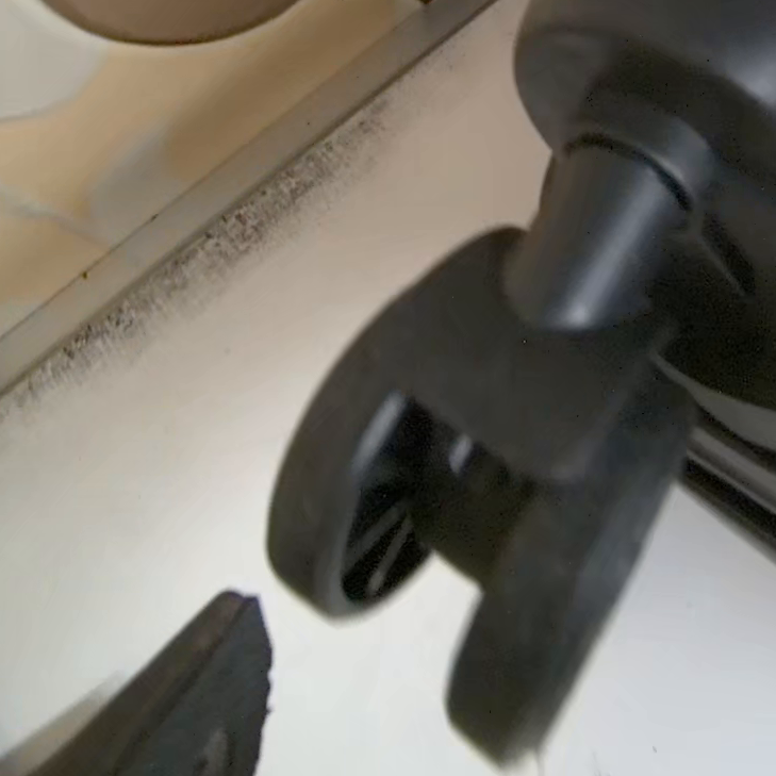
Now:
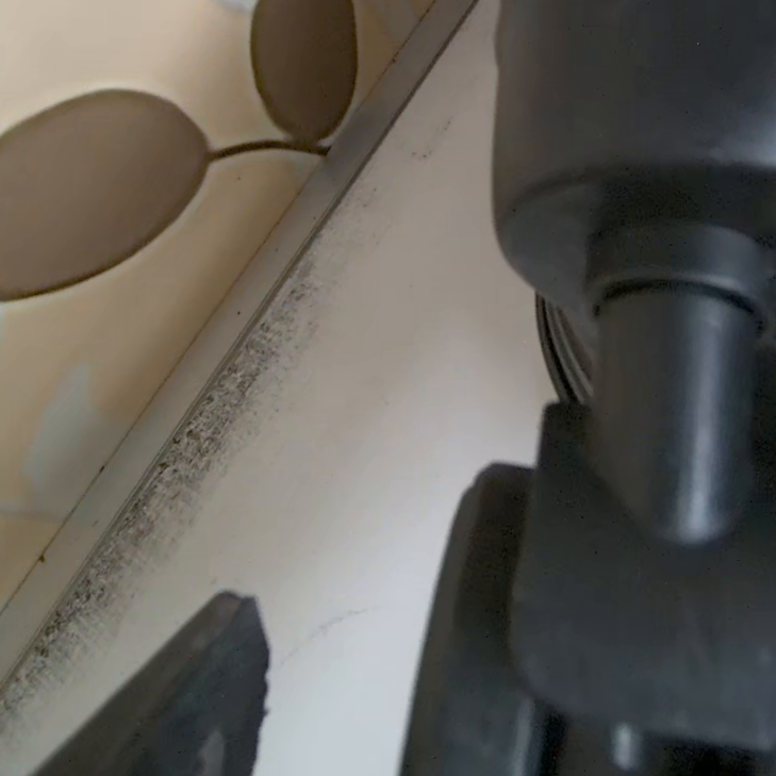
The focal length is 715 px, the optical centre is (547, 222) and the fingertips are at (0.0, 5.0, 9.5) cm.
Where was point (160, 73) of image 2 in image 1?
out of view
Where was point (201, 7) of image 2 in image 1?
out of view
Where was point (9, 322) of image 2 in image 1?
[107, 59]
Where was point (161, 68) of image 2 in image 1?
out of view
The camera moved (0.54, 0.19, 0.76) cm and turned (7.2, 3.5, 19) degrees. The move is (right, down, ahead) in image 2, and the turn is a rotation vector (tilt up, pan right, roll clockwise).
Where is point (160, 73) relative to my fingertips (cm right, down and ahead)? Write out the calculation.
Same point in image 1: out of view, so can't triangulate
Estimated depth ~ 27.8 cm
Right of the camera ~ -15.1 cm
Down from the camera ~ -5.4 cm
From the fingertips = (right, down, depth) - fingertips = (-15.1, -5.4, 27.8) - (0.0, 5.0, 9.5) = (-15.1, -10.4, 18.3) cm
Between the fingers? no
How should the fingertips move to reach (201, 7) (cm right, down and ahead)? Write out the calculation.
Same point in image 1: out of view, so can't triangulate
Estimated depth ~ 28.3 cm
Right of the camera ~ -13.7 cm
Down from the camera ~ -8.0 cm
From the fingertips = (right, down, depth) - fingertips = (-13.7, -8.0, 28.3) - (0.0, 5.0, 9.5) = (-13.7, -13.0, 18.8) cm
Between the fingers? no
